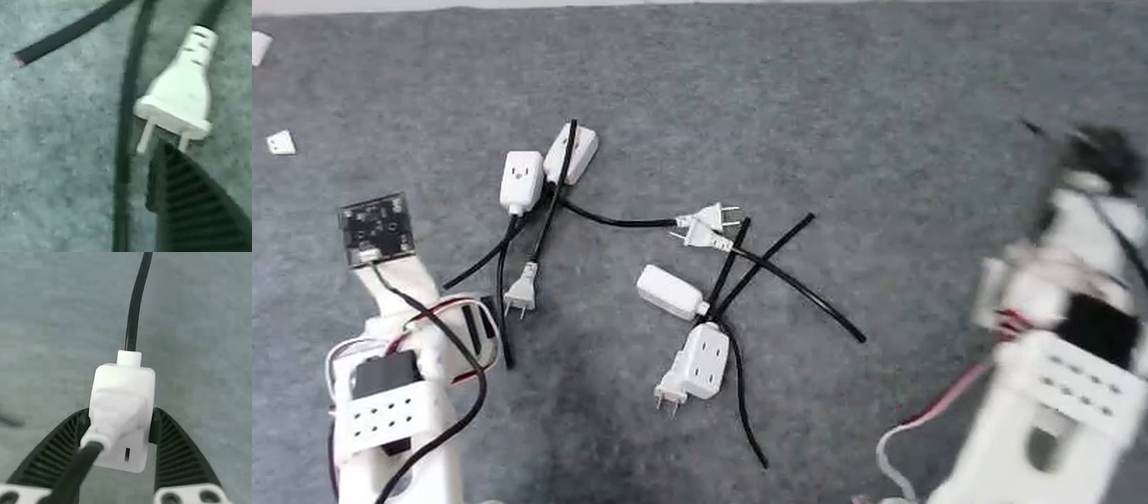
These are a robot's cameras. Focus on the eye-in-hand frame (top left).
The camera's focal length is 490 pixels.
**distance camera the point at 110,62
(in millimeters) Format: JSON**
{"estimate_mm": 153}

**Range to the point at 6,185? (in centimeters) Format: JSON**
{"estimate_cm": 14.9}

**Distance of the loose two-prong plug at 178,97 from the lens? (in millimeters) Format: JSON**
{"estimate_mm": 147}

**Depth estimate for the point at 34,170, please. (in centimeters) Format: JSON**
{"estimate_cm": 14.9}

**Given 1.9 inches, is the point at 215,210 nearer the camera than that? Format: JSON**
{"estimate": false}

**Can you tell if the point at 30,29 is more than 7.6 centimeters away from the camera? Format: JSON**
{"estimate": true}

